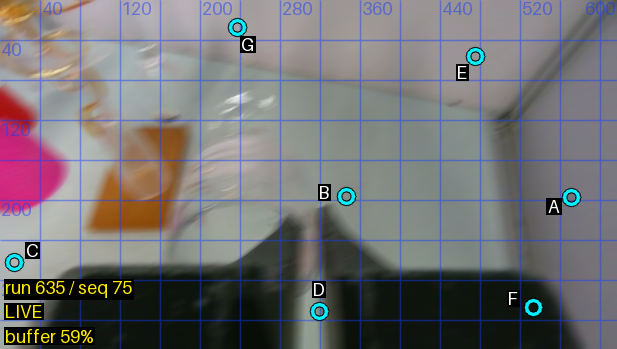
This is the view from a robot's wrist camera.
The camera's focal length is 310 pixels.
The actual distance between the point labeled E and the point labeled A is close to 32.7 cm.
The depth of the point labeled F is 3.1 cm.
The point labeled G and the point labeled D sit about 61.5 cm from each other.
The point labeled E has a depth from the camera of 64.7 cm.
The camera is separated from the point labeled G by 70.7 cm.
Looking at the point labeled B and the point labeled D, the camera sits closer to the point labeled D.
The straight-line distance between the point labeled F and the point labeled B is 54.2 cm.
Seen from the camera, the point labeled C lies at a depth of 47.4 cm.
